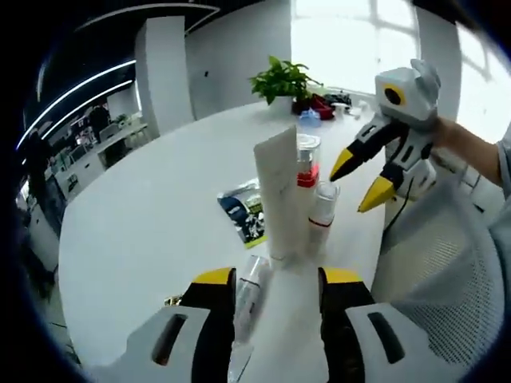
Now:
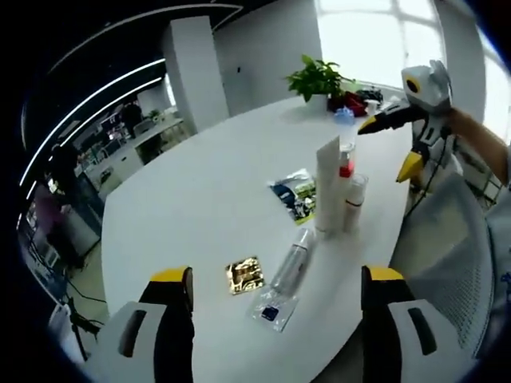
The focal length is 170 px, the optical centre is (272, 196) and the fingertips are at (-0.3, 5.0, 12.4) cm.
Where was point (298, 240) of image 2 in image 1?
[247, 272]
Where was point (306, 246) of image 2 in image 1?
[257, 281]
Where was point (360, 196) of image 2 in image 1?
[329, 213]
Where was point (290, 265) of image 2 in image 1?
[239, 305]
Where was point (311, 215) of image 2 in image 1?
[265, 235]
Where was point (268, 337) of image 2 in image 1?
out of view
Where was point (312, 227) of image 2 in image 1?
[266, 253]
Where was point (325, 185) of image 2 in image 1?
[277, 195]
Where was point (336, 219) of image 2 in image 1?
[296, 242]
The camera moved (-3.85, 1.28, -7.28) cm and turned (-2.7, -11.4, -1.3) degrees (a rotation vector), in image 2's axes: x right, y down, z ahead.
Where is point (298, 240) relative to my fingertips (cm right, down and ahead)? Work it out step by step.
Match in image 1: (247, 272)
Lens distortion: too large to triangulate
Estimated depth ≈ 28.2 cm
Right of the camera ≈ 4.4 cm
Down from the camera ≈ 7.5 cm
Offset = (right, down, depth) − fingertips = (4.4, 7.5, 28.2) − (-0.3, 5.0, 12.4) = (4.7, 2.5, 15.8) cm
Between the fingers? no
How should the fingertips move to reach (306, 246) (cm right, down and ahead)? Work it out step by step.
Match in image 1: (257, 281)
Lens distortion: too large to triangulate
Estimated depth ≈ 27.0 cm
Right of the camera ≈ 5.6 cm
Down from the camera ≈ 8.3 cm
Offset = (right, down, depth) − fingertips = (5.6, 8.3, 27.0) − (-0.3, 5.0, 12.4) = (5.9, 3.3, 14.6) cm
Between the fingers? no
